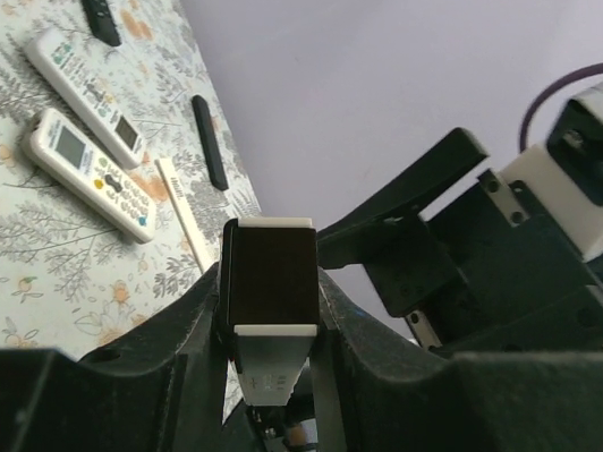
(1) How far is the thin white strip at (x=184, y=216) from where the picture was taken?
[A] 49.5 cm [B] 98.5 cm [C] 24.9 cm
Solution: A
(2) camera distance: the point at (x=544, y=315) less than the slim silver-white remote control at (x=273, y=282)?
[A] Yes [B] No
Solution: B
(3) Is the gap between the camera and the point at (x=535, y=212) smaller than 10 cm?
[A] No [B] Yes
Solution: A
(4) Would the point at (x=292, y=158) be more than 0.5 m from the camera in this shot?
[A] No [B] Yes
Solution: B
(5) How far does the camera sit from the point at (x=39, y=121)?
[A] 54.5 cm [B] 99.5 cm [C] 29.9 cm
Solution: C
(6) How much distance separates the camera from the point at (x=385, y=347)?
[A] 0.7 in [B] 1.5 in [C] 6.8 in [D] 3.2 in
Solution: D
